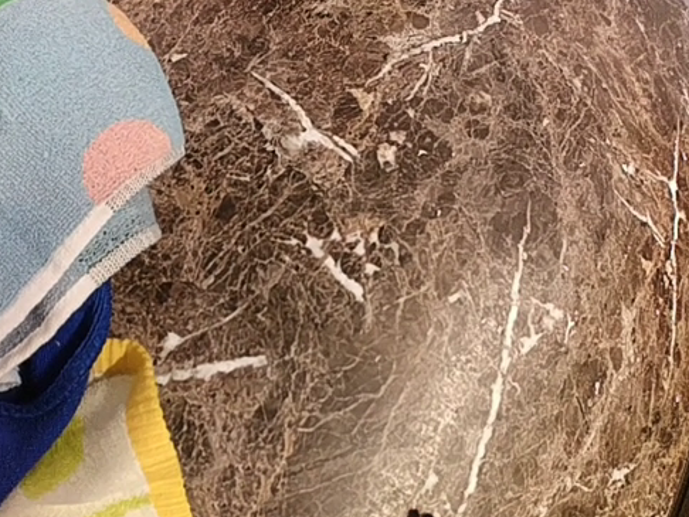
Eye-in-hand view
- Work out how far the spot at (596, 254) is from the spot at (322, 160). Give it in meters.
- My estimate is 0.195 metres.
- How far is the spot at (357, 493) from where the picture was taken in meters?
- About 0.205 metres.
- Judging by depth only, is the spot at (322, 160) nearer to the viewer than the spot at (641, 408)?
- yes
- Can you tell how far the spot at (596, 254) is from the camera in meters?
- That's 0.299 metres.
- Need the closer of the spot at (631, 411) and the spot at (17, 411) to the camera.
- The spot at (17, 411) is closer.
